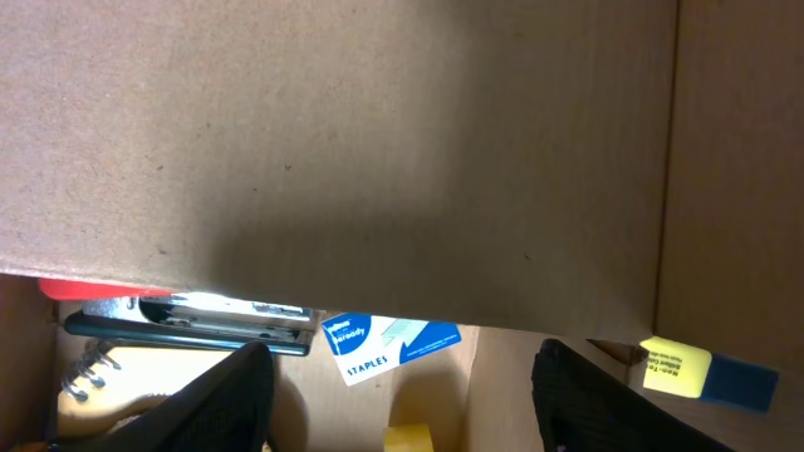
**Question:** What is the distance that the fingertips are from the small yellow label seen at (679, 368)? Answer in inches.
**Answer:** 6.1 inches

